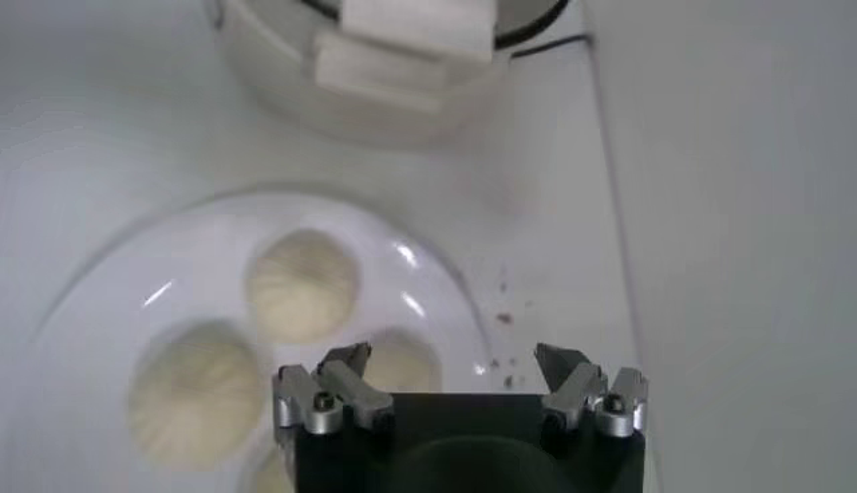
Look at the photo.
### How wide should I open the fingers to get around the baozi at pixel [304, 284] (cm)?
8.6 cm.

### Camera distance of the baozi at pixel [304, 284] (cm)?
30.5 cm.

